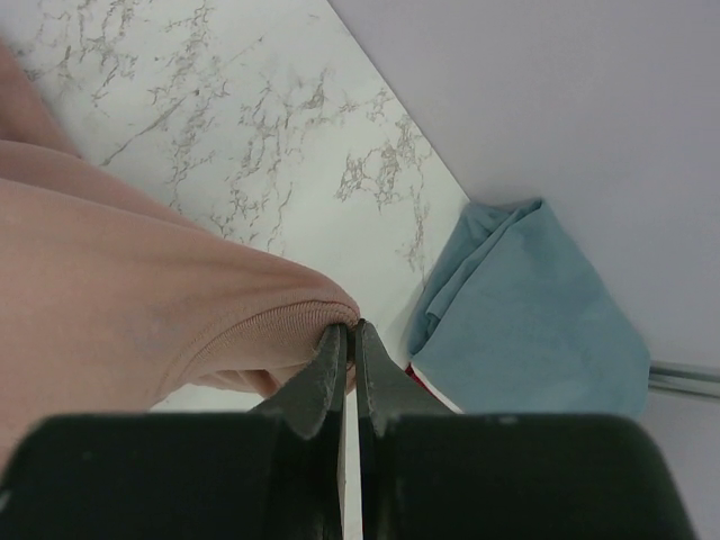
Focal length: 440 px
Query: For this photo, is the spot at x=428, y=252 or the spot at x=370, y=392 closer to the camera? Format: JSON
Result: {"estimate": "spot at x=370, y=392"}
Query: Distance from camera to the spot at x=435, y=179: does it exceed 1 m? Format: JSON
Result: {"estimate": false}
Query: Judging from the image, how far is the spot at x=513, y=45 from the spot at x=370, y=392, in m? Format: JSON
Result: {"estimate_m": 0.371}
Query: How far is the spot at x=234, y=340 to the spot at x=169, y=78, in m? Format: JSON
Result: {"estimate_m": 0.287}
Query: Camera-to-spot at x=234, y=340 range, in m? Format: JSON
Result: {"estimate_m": 0.153}
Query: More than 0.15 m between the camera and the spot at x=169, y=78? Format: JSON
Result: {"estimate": true}
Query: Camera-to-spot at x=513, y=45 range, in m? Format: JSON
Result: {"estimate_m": 0.364}
